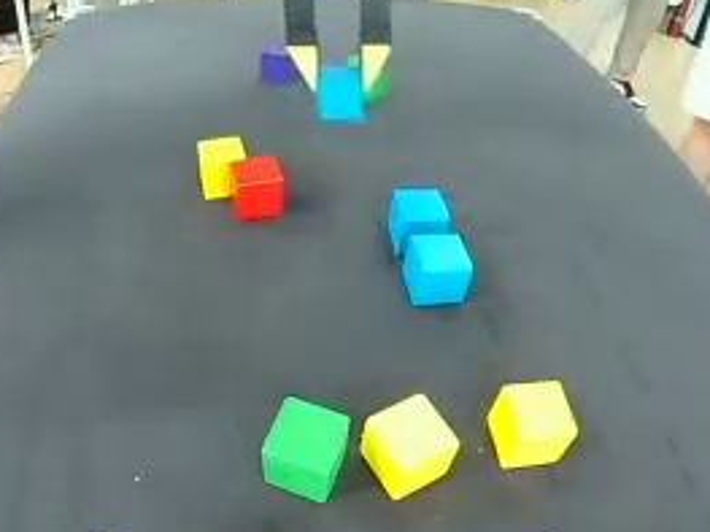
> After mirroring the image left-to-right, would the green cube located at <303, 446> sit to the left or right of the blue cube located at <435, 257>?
Right
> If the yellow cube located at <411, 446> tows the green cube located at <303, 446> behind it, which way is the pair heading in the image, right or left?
Right
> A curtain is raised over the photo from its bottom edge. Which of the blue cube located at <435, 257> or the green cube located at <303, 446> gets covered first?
The green cube
